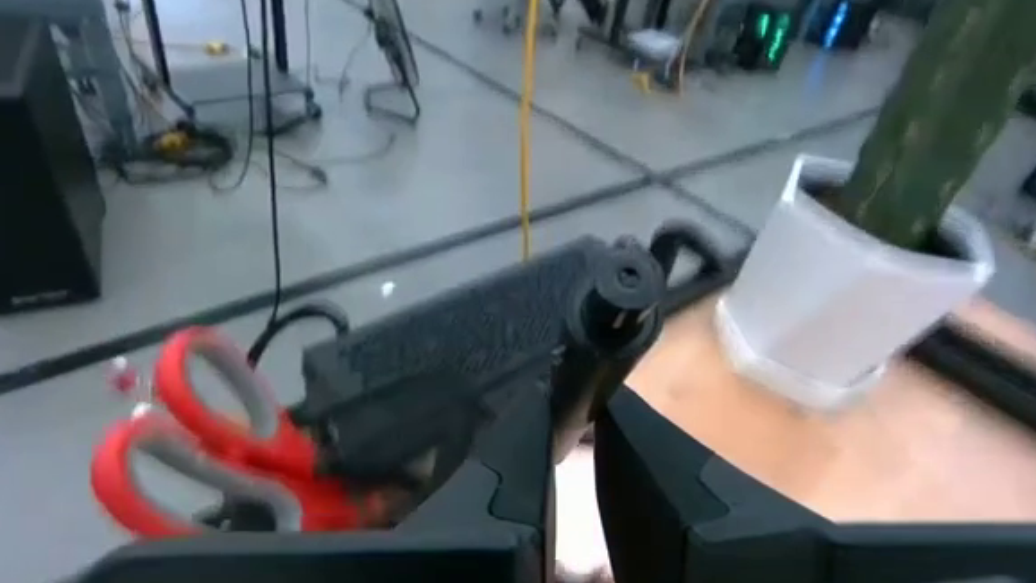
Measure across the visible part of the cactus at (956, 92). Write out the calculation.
Physical size ≈ 6.3 cm
Edges: (907, 61), (1002, 121)
Size in pixels = √((1002 - 907)² + (121 - 61)²) = 112 px
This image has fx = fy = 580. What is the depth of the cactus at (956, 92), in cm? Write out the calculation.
Distance = focal length · physical size / size in pixels = 580 · 6.3 / 112 = 32.6 cm
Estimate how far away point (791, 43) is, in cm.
523.1
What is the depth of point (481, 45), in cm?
391.2
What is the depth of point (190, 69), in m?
2.588
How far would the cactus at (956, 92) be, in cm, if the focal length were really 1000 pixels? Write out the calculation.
Distance = focal length · physical size / size in pixels = 1000 · 6.3 / 112 = 56.2 cm
